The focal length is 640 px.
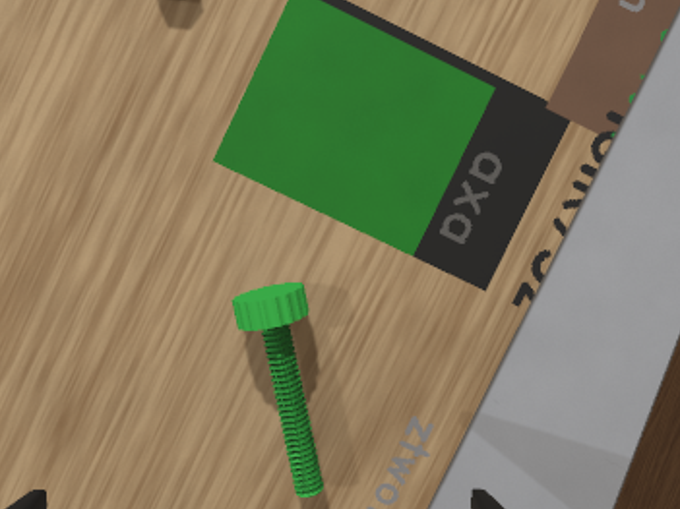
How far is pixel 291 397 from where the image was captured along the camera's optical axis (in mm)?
214

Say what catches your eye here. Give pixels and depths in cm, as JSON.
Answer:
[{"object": "bolt", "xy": [285, 374], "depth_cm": 21.2}]

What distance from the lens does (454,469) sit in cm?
23.9

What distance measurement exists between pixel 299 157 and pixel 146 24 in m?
0.07

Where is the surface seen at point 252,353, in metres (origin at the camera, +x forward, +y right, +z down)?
(0.228, -0.030, 0.034)

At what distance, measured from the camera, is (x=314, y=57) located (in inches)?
8.43

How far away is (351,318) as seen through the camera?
22.7 centimetres

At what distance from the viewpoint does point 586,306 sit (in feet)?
0.76

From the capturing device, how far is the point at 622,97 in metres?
0.22

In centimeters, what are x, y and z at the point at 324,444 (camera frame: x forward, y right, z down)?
(23.3, -0.6, 6.7)

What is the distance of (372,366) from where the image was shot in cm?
23.0

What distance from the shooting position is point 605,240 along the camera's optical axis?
0.753 feet
